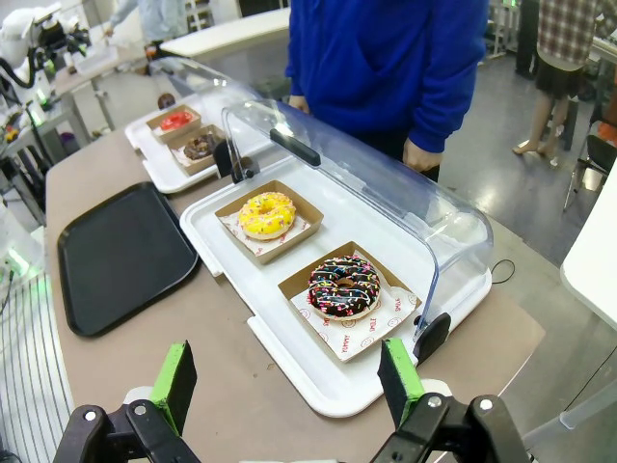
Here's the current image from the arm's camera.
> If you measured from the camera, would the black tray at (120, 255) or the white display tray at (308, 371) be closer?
the white display tray
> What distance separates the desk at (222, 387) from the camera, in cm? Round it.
40 cm
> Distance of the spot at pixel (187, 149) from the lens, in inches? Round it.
30 in
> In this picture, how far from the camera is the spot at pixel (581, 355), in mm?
1050 mm
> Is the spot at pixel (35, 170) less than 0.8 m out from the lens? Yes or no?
no
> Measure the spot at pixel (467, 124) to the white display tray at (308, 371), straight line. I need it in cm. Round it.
246 cm
